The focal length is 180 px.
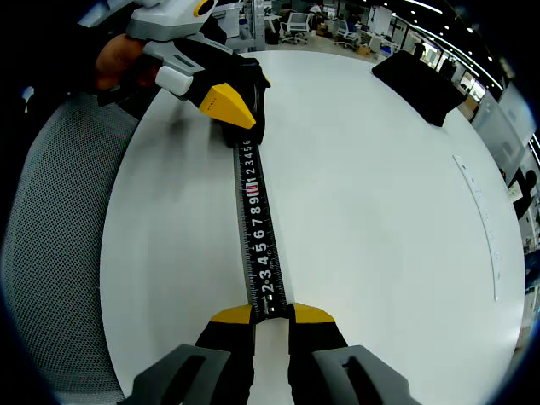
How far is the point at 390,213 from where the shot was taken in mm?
153

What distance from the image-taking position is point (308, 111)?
0.732 feet

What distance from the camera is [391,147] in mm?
193

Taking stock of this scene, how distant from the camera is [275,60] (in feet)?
1.113

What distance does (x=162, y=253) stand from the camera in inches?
5.58

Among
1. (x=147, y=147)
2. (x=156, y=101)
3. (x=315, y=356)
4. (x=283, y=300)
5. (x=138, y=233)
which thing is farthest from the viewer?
(x=156, y=101)

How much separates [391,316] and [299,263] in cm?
10.4

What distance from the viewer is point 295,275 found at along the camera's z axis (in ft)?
0.435

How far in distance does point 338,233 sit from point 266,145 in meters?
0.120

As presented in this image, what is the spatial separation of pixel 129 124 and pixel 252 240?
13.09 inches

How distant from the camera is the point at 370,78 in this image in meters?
0.302

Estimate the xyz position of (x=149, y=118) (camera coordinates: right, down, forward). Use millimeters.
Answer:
(-218, -159, 250)

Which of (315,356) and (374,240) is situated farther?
(374,240)

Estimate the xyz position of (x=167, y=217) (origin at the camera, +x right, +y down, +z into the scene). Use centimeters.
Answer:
(-10.1, 1.4, 15.8)

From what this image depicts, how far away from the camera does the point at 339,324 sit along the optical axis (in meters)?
0.112

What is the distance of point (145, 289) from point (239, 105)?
0.617ft

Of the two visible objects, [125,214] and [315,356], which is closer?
[315,356]

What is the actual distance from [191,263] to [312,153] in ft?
0.530

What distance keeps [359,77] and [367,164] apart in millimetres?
289

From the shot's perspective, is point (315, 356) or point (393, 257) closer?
point (315, 356)

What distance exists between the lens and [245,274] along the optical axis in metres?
0.134

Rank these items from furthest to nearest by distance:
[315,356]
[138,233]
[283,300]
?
[138,233]
[283,300]
[315,356]

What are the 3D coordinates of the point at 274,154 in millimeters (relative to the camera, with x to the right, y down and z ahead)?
(4, -51, 188)
